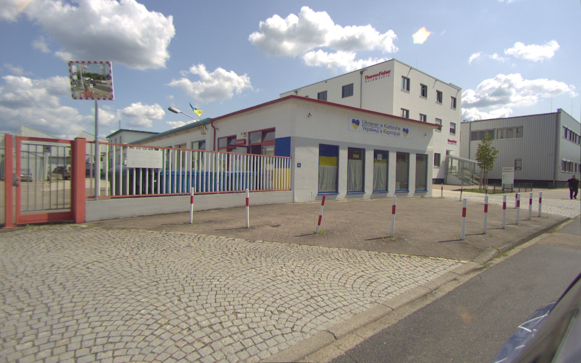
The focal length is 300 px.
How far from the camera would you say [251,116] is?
52.8 feet

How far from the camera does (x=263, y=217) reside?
9.05 metres

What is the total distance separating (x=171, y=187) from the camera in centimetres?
958

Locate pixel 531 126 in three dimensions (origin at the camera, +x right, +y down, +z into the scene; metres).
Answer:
(36.51, -7.35, 44.73)

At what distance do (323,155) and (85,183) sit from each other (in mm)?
9798

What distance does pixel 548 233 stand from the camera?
839cm

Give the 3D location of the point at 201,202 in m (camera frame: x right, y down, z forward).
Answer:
(-2.82, 0.79, 9.93)

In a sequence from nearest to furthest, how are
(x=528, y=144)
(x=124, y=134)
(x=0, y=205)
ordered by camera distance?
(x=0, y=205) < (x=124, y=134) < (x=528, y=144)

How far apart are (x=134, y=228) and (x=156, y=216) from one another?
156cm

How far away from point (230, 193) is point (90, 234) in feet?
16.4

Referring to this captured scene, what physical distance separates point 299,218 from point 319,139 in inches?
235

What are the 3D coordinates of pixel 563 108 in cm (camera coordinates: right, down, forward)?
(3874, -938, 4199)

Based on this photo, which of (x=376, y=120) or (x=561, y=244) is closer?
(x=561, y=244)

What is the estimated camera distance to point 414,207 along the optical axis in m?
12.6

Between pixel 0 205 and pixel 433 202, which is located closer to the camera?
pixel 0 205

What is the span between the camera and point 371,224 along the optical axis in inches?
321

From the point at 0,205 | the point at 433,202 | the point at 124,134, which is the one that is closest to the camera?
the point at 0,205

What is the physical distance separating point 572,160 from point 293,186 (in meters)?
56.6

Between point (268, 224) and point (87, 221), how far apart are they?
454 centimetres

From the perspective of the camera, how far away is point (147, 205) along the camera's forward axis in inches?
339

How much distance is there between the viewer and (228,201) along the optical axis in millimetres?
10765

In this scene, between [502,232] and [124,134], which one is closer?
[502,232]

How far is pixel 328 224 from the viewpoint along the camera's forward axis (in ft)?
26.7
